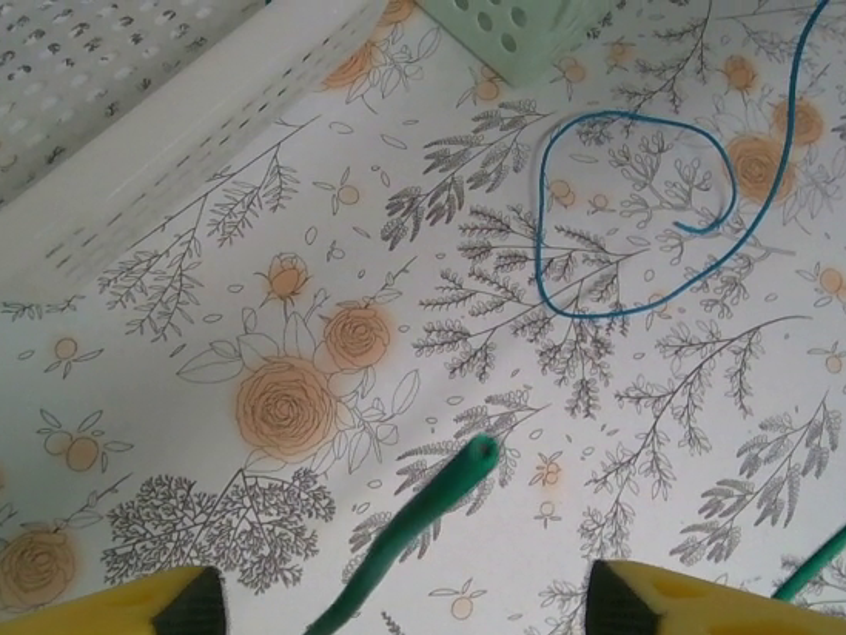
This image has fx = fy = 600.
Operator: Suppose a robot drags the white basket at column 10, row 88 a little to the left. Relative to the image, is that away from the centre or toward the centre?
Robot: away from the centre
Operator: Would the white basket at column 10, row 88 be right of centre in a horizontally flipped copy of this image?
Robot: yes
